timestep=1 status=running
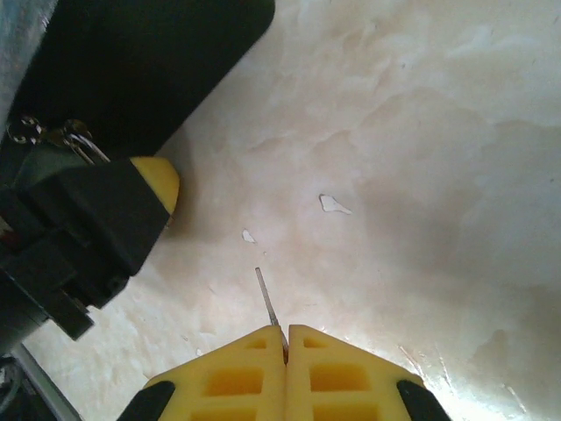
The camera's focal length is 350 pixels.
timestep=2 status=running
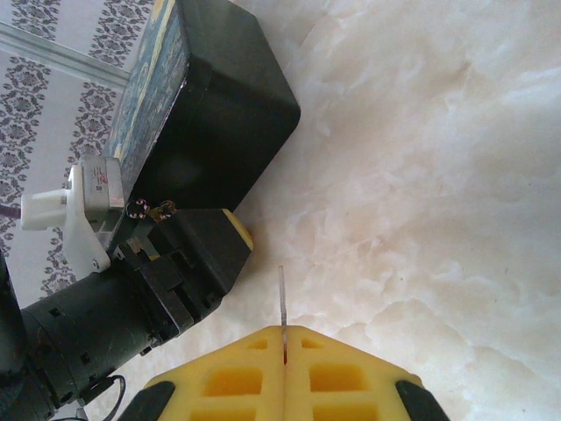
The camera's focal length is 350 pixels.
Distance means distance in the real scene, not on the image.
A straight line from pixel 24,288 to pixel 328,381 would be 0.799 metres long.
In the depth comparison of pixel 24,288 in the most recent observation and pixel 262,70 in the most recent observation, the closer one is pixel 262,70 in the most recent observation.
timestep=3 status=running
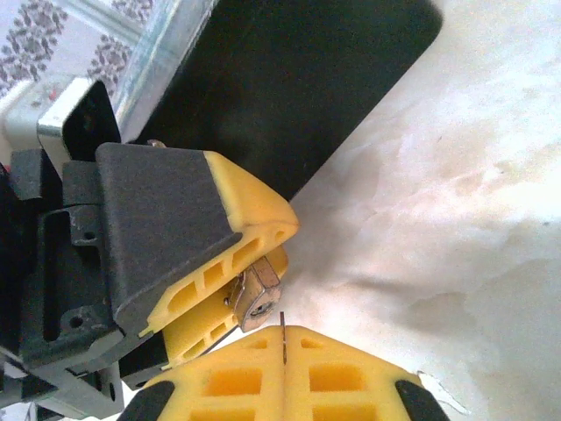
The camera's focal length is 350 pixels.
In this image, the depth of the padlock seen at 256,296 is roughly 0.113 metres.
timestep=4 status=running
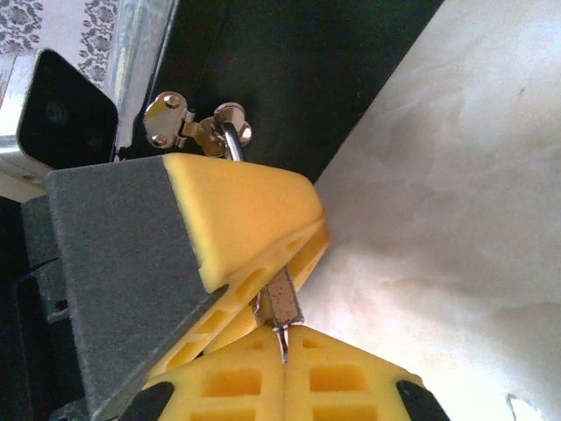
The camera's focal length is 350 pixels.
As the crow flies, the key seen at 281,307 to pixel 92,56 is 0.761 metres.
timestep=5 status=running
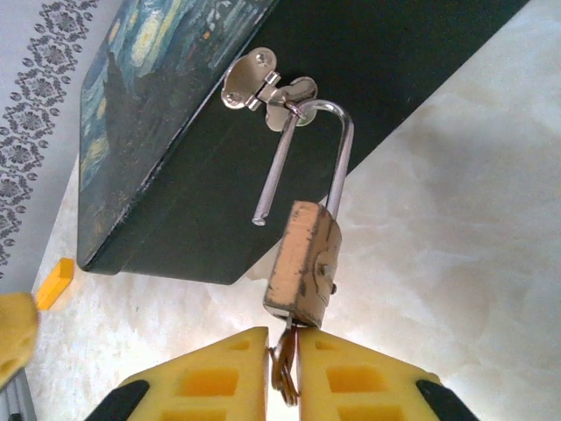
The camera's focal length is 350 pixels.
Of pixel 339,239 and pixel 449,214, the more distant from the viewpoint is pixel 449,214.
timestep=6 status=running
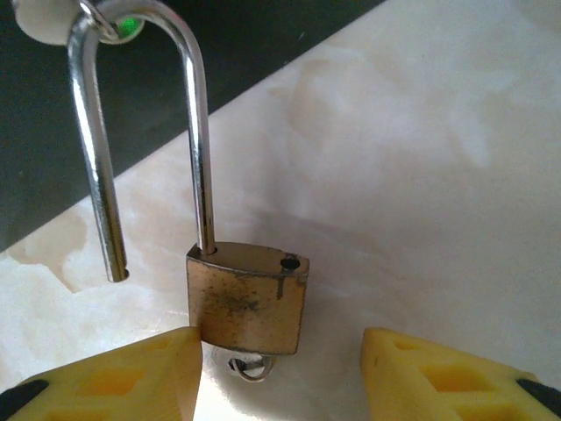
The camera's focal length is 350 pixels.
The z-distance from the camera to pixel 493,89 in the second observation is 0.139 metres.
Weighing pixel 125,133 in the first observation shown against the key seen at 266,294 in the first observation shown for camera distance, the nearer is the key seen at 266,294 in the first observation shown.
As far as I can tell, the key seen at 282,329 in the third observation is 0.087 metres from the camera.
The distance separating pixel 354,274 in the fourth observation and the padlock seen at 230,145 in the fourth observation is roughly 0.073 metres.
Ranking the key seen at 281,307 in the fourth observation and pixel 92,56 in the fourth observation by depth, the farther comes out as pixel 92,56 in the fourth observation.
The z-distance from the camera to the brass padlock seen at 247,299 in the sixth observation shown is 0.085 metres.
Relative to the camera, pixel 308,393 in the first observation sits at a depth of 0.060 metres.
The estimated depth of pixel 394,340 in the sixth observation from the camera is 0.080 metres.
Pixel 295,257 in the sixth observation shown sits 0.093 metres from the camera.
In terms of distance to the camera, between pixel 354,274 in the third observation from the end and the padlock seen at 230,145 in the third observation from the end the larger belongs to pixel 354,274 in the third observation from the end.
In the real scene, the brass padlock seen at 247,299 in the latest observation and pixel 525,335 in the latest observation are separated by 0.070 metres, point to point.
